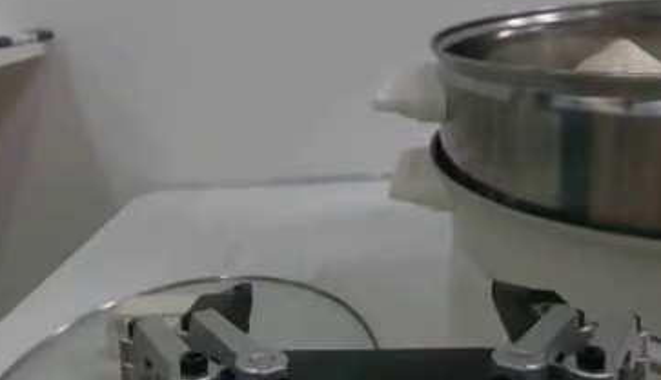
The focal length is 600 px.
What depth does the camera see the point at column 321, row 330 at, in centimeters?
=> It's 47.4 centimeters away.
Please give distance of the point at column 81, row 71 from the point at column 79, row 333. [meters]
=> Close to 0.393 meters.
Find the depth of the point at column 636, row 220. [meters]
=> I'd say 0.263 meters.
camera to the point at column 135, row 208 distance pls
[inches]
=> Its depth is about 29.6 inches.
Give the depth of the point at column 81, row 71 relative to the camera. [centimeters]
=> About 76.7 centimeters.
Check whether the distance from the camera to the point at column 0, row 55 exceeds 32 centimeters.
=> yes
